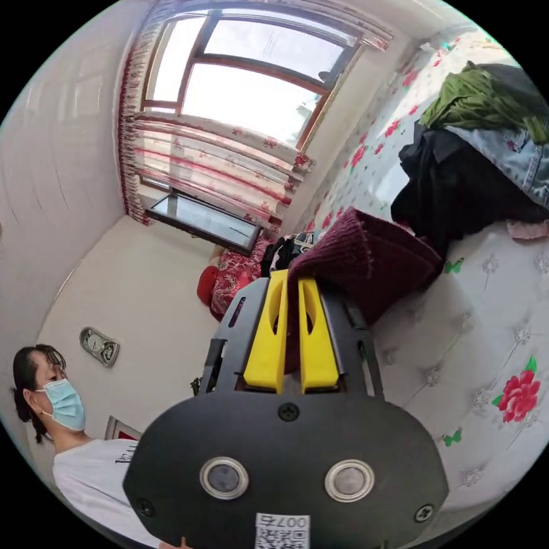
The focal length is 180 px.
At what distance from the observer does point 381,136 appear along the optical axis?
3.087 ft

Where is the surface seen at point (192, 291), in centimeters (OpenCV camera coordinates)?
(-119.8, 24.3, 242.9)

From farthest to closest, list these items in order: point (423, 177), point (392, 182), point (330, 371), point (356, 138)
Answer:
point (356, 138)
point (392, 182)
point (423, 177)
point (330, 371)

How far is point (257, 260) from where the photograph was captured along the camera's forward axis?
7.501ft

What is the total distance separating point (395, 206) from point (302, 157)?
1.674 m

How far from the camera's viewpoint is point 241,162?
1951 mm

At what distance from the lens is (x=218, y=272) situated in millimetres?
2224

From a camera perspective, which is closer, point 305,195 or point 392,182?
point 392,182

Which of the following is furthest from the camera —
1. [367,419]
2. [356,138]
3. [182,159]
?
[182,159]

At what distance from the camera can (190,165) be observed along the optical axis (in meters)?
2.062

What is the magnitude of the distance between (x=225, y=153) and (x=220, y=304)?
6.257ft

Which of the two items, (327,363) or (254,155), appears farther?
(254,155)

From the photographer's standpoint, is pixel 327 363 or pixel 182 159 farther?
pixel 182 159

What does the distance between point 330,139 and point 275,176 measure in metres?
0.810

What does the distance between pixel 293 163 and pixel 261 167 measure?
16.16 inches

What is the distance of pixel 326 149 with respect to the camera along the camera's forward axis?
5.526ft

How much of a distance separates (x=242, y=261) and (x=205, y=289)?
2.028 ft

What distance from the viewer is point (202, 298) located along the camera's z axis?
2.315 metres

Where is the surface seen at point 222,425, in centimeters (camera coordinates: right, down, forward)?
(-1.7, 4.6, 4.1)

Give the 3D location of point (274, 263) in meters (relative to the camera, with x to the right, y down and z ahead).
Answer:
(-0.002, -0.055, 0.887)

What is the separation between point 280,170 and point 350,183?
39.84 inches

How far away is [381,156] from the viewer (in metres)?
0.866

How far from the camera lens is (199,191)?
226.0 cm
